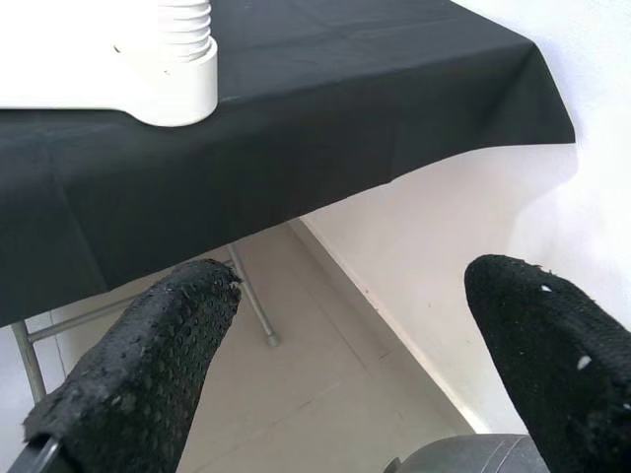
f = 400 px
Question: Please tell me the depth of the surface at (x=590, y=349) as seen from the camera. [centimetres] Tell me briefly.
Answer: Depth: 6.3 cm.

Question: Please tell me the depth of the surface at (x=147, y=365) as seen from the camera. [centimetres] Tell me briefly.
Answer: Depth: 6.1 cm.

Question: Please tell me the depth of the surface at (x=196, y=294) as seen from the camera. [centimetres] Tell me briefly.
Answer: Depth: 8.0 cm.

Question: Please tell me the depth of the surface at (x=519, y=79) as seen from the camera. [centimetres] Tell me briefly.
Answer: Depth: 44.6 cm.

